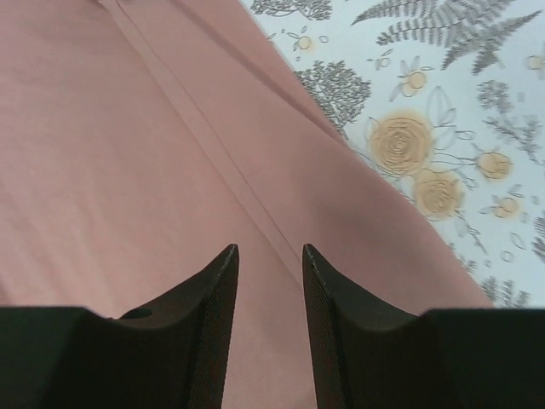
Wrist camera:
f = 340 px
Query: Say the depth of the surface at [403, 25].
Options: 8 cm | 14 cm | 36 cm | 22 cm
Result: 22 cm
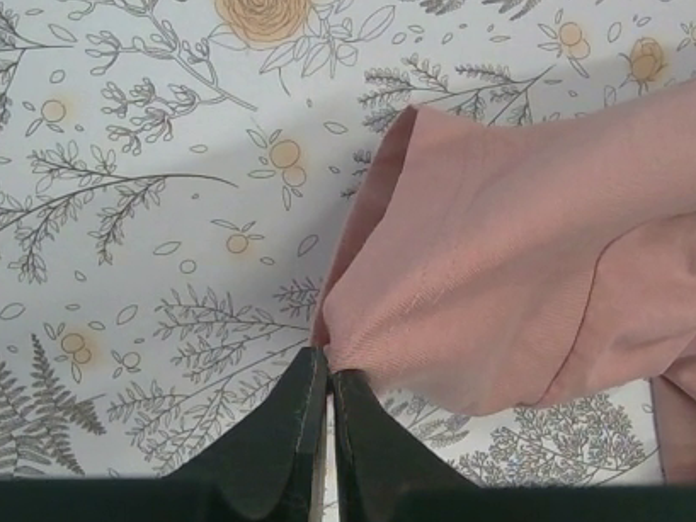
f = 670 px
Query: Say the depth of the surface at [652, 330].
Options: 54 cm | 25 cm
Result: 25 cm
